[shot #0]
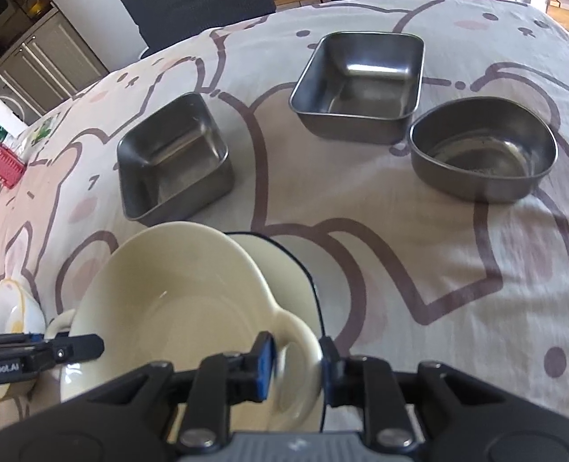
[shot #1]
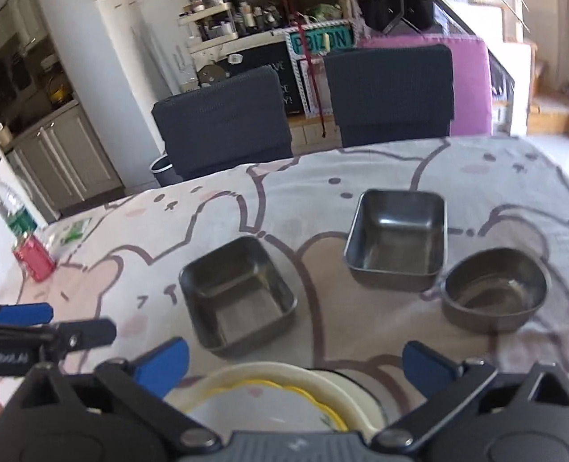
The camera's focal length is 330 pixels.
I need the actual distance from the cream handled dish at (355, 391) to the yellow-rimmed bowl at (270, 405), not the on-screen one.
0.064 m
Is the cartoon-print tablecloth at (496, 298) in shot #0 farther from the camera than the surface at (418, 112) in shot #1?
Nope
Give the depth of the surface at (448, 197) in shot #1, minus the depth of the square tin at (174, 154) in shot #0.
0.081 m
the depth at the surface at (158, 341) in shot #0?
0.192 m
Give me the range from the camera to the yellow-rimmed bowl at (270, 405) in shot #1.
0.214 m
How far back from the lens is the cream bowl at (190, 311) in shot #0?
0.191 m
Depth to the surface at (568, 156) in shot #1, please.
1.574 m
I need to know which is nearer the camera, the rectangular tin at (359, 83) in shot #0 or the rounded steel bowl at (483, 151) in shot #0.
The rounded steel bowl
